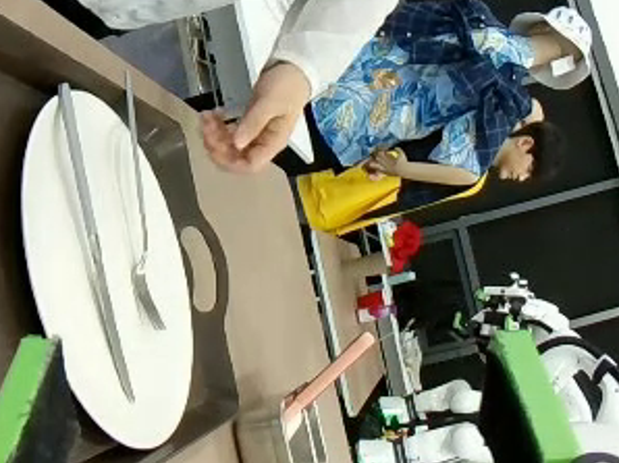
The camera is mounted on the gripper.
By how much does the camera's distance to the surface at <453, 156> exceed its distance to the surface at <273, 372>? Report lengths in cm. Digits only.
107
depth of the surface at <501, 127> relative to the surface at <96, 372>, how much more
Report lengths in cm. Digits only.
157
What distance separates the surface at <256, 366> from the camera? Report lengths in cm. Digits only.
90
How far from the surface at <96, 372> is the surface at <273, 372>? Report lengths in cm. Digits only.
52
If I'm looking through this camera, how far away is the surface at <364, 360>? Report lengths in cm. Digits only.
270
How far back from the lens is the surface at <599, 42>? Report lengths in cm. Digits only.
438
How far is the surface at <364, 360> away from the surface at <453, 156>? Report lengths in cm. Digits only.
96
